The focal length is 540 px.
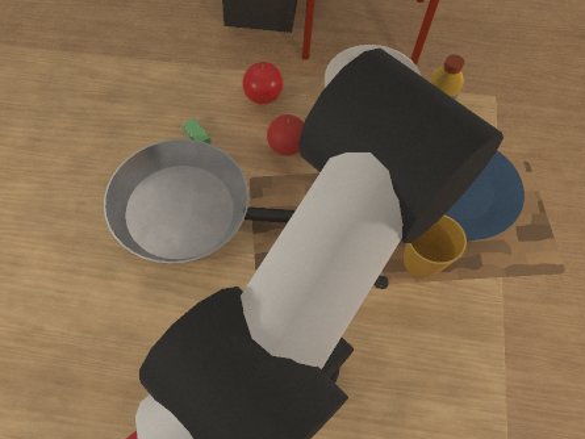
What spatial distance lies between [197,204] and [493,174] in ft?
1.688

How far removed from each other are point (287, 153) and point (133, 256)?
32.0cm

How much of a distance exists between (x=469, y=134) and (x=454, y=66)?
0.608 metres

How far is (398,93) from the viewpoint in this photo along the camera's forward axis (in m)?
0.386

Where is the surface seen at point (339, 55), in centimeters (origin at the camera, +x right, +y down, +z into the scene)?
(8.2, -29.3, 101.3)

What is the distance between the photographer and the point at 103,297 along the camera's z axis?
83.2cm

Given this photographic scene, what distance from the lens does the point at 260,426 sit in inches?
12.35

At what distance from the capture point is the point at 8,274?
0.843 meters

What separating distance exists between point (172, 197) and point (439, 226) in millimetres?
443

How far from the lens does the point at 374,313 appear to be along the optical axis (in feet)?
2.776

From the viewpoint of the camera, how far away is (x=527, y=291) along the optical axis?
1.629 m

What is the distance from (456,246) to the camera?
2.777 feet

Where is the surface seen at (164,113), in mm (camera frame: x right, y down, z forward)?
(-243, -200, 1023)

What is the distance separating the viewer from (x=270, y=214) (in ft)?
2.842
